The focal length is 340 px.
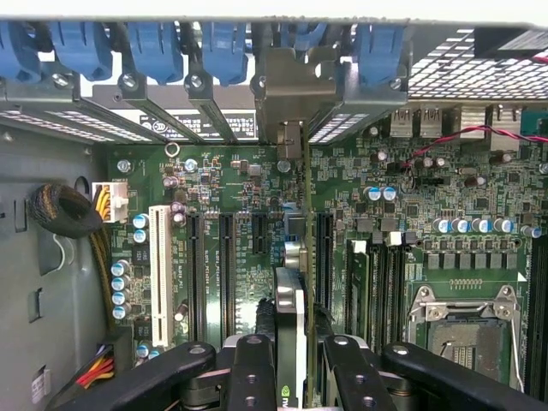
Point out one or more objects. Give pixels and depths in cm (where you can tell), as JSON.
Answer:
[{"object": "green motherboard", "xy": [427, 193], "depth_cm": 21.6}, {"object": "gpu", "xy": [290, 312]}]

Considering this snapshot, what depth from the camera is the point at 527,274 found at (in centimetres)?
22.1

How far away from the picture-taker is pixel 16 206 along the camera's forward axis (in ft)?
0.470

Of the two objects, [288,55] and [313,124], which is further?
[313,124]

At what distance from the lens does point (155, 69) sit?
0.092m

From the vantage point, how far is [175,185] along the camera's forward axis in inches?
8.29

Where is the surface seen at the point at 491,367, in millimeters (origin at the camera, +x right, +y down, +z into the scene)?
(146, 106, 224)

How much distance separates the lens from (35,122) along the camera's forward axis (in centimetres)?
13.4

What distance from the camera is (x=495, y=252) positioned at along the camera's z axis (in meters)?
0.219

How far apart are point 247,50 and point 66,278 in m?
0.155

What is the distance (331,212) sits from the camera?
0.215 metres

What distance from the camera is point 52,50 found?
9.7cm

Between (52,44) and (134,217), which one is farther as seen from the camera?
(134,217)

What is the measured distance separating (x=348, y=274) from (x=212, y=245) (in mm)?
89

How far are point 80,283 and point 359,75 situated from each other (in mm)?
183

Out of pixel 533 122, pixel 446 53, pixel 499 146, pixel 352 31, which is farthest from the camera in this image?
pixel 533 122

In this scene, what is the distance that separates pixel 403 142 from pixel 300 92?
130 mm

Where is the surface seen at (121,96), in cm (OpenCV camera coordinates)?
(-5.0, -3.7, 10.9)
